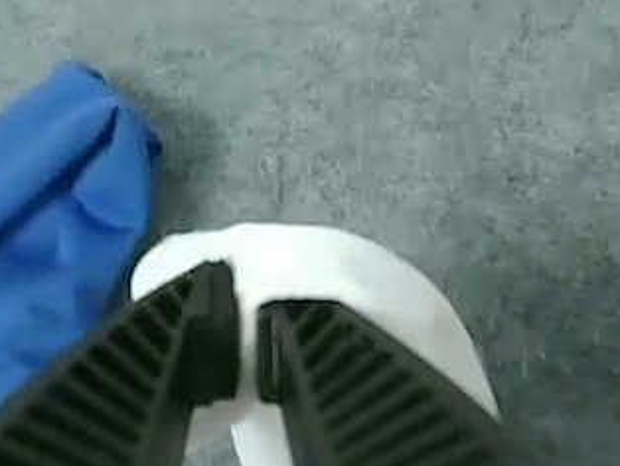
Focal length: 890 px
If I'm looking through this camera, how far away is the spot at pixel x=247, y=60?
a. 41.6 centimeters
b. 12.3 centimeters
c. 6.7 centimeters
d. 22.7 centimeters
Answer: a
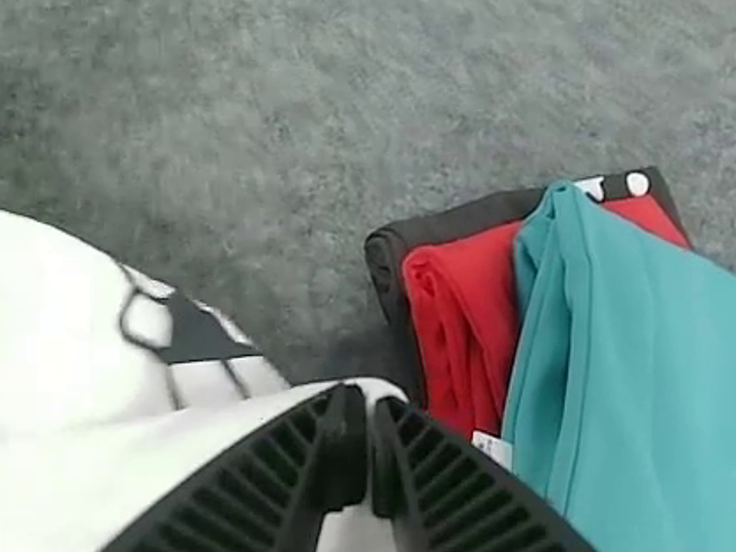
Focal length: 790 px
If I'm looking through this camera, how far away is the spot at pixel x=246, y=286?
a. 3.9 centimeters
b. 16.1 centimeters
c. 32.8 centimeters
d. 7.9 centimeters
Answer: c
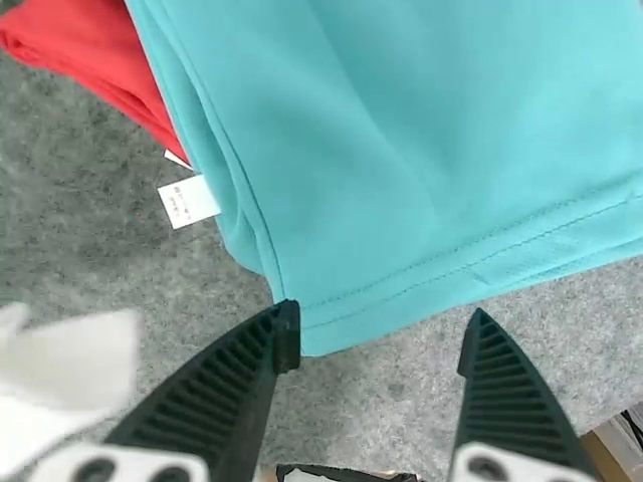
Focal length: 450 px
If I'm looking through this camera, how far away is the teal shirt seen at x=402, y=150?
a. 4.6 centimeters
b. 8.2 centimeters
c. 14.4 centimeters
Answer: c
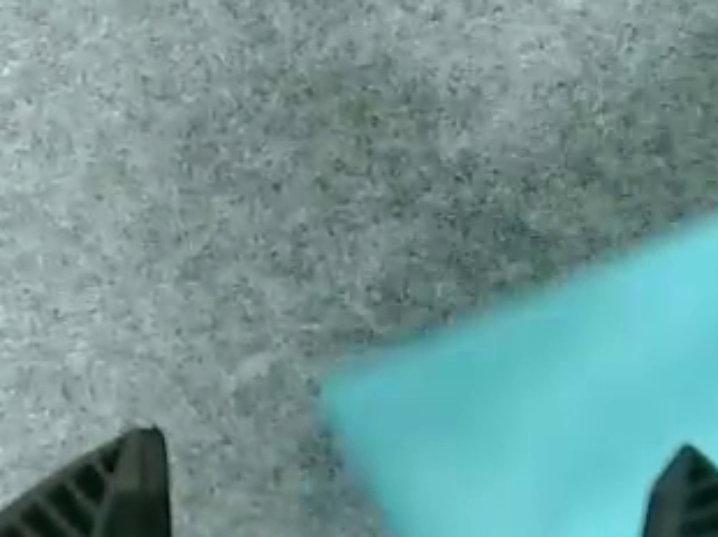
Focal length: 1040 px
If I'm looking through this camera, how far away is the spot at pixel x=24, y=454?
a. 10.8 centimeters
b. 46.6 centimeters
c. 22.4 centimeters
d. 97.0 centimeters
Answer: c
